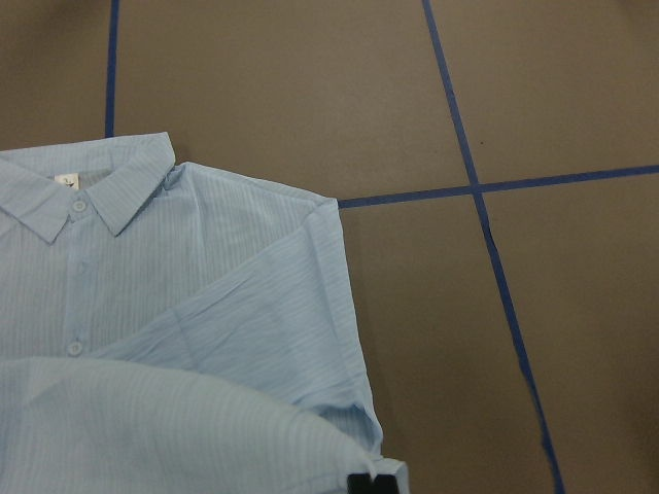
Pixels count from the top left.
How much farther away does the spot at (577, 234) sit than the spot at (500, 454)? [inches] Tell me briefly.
Approximately 3.2 inches.
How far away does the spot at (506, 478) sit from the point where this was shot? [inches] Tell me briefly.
Maybe 16.1 inches.
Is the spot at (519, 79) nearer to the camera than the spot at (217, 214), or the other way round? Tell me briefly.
Going with the spot at (217, 214).
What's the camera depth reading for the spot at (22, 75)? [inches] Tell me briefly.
Roughly 22.2 inches.
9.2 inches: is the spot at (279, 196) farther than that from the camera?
yes
